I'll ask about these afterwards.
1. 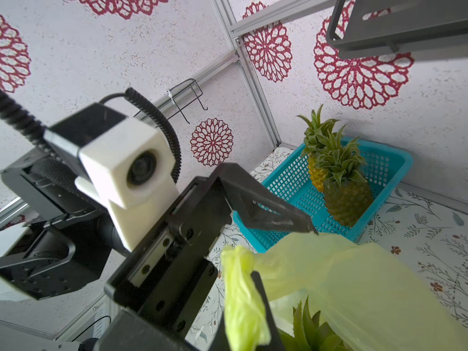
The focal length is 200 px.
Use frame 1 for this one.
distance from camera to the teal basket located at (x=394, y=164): 40.8 cm
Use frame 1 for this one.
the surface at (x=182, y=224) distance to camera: 13.1 cm
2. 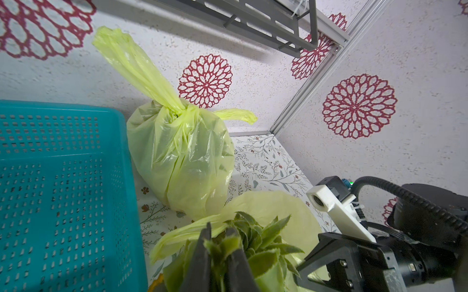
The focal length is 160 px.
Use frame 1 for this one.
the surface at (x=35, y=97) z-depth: 49.6 cm
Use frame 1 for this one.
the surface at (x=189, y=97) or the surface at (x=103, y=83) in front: the surface at (x=103, y=83)
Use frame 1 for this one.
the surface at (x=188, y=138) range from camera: 69.4 cm
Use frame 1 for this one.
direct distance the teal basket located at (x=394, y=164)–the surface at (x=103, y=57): 74.6 cm
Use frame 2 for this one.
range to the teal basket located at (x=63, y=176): 32.7 cm
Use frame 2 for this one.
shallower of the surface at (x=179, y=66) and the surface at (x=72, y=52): the surface at (x=72, y=52)
